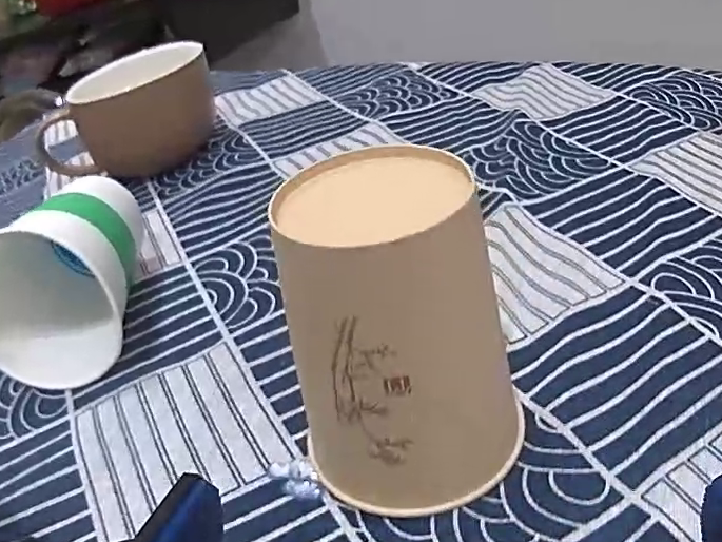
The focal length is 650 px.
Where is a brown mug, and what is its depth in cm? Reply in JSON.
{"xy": [141, 114], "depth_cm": 35.4}
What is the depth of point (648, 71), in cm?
44.4
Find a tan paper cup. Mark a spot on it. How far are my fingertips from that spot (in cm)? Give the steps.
Where the fingertips would meet: at (456, 485), depth ≈ 12.9 cm
Tan paper cup: at (399, 351), depth ≈ 15.0 cm
Forward = object depth - fingertip depth = 15.0 - 12.9 = 2.1 cm
Right of the fingertips ≈ -1.3 cm
Down from the fingertips ≈ -2.6 cm
Straight-line distance = √(forward² + right² + down²) = √(2.1² + (-1.3)² + (-2.6)²) = 3.6 cm
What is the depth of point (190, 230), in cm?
32.8
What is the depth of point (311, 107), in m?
0.454
